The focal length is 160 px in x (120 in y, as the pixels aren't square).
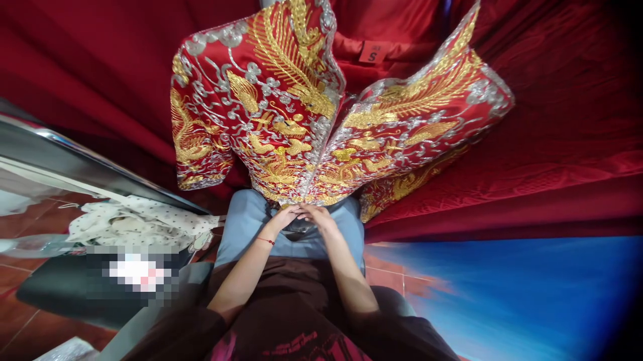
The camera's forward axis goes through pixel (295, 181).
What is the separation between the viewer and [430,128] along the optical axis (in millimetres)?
197

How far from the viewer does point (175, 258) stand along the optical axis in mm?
498

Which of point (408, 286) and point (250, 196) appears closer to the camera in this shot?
point (250, 196)

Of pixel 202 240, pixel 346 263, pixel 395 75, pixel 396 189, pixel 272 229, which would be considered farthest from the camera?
pixel 202 240

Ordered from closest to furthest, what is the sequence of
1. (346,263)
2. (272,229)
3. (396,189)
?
(346,263), (396,189), (272,229)

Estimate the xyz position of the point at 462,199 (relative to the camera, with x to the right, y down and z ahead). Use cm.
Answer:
(23.3, 3.4, 22.1)

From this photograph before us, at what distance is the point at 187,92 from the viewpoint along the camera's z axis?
8.85 inches

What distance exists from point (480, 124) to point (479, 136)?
0.060 metres

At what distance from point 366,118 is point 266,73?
0.420ft

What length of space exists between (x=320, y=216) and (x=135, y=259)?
57.0cm

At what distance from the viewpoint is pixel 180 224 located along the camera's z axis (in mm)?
401

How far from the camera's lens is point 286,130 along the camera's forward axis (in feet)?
0.766

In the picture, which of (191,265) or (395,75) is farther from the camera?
(191,265)

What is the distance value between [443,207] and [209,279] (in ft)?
1.757

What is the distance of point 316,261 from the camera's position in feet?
1.372

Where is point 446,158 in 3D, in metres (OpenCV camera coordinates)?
(0.266, -0.054, 0.278)

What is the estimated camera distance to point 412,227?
340 millimetres

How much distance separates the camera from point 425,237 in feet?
1.160

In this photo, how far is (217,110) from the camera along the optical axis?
223 mm

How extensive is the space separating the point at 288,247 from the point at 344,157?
14.02 inches

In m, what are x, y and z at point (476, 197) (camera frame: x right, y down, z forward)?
(0.236, 0.028, 0.207)

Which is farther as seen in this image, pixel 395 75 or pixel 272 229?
pixel 272 229

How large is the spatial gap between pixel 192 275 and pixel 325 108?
0.532m
